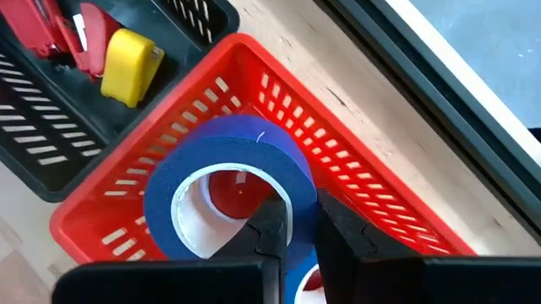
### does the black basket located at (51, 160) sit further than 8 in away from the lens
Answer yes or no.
No.

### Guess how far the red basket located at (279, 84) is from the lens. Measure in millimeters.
Around 118 mm.

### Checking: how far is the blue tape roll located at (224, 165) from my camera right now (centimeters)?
Around 8.8 cm.

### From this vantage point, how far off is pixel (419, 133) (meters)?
Around 0.168 m.

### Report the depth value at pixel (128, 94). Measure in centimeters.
Around 14.9 cm.

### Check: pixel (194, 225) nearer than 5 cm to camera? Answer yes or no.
No.

